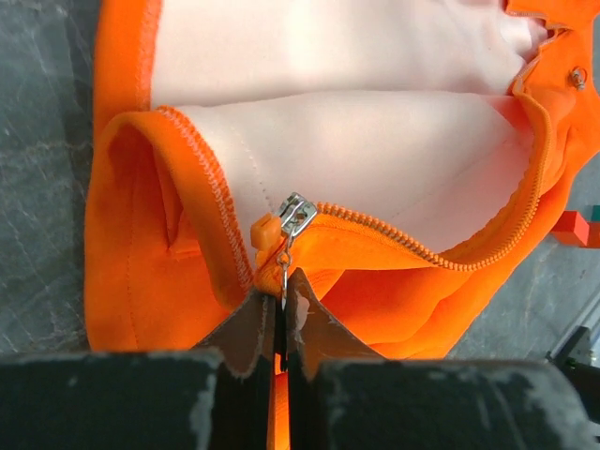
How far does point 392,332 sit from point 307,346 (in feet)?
0.410

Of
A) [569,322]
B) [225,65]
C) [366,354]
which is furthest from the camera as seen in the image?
[569,322]

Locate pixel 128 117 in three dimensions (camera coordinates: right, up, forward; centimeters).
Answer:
(-5.8, 3.6, 13.4)

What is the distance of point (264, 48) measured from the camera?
0.200m

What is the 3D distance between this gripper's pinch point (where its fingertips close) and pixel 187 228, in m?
0.048

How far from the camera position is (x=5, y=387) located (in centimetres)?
3.1

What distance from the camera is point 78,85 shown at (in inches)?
5.89

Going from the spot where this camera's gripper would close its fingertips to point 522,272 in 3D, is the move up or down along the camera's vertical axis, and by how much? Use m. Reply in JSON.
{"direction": "down", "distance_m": 0.030}

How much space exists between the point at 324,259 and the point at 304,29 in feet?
0.461

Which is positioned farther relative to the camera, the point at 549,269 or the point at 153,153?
the point at 549,269

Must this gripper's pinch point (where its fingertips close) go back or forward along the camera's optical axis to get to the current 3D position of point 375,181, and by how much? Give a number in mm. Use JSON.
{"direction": "forward", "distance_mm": 35}

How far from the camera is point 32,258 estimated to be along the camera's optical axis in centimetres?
14.2

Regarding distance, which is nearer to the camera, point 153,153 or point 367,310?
point 153,153

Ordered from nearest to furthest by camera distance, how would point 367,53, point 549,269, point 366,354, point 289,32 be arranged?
1. point 366,354
2. point 289,32
3. point 367,53
4. point 549,269

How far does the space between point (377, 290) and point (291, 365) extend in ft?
0.446

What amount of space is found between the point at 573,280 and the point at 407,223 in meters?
0.462

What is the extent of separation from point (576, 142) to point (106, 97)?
0.479 m

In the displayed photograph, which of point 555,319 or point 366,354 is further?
point 555,319

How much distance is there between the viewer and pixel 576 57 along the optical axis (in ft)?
1.462

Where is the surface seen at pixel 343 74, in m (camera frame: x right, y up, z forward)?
(0.025, 0.088, 0.237)

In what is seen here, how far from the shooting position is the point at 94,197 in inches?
5.66

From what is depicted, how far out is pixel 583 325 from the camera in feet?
1.868

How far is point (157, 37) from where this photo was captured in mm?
165

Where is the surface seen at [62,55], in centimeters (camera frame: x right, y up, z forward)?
(-8.8, 6.3, 14.6)

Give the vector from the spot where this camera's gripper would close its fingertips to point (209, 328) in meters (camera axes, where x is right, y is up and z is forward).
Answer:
(-0.033, -0.026, 0.025)

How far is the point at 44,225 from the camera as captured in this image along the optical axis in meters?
0.144

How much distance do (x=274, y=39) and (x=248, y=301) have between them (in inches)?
5.84
